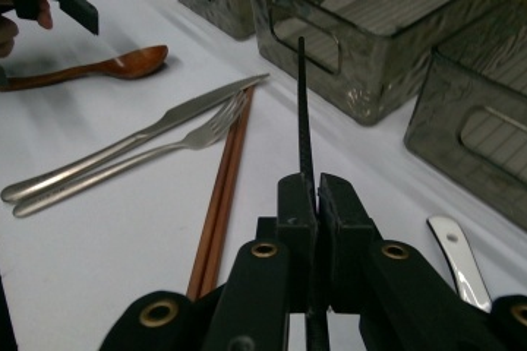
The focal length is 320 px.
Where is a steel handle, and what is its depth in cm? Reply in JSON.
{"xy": [456, 256], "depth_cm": 17.4}
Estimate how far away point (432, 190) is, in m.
0.210
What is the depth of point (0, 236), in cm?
22.3
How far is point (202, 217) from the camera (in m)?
0.214
